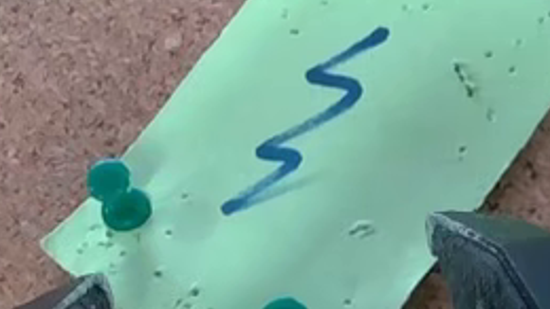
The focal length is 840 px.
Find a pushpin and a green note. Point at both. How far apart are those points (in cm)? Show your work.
Pushpin: pixel (127, 210), depth ≈ 13.3 cm
Green note: pixel (438, 56), depth ≈ 13.8 cm
Difference across the image ≈ 5.7 cm
Depth difference = 13.8 - 13.3 = 0.5 cm
Straight-line distance = √(difference across the image² + depth difference²) = √(5.7² + 0.5²) = 5.7 cm
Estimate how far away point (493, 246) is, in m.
0.089
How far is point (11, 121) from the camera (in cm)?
14.9
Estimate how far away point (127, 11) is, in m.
0.155
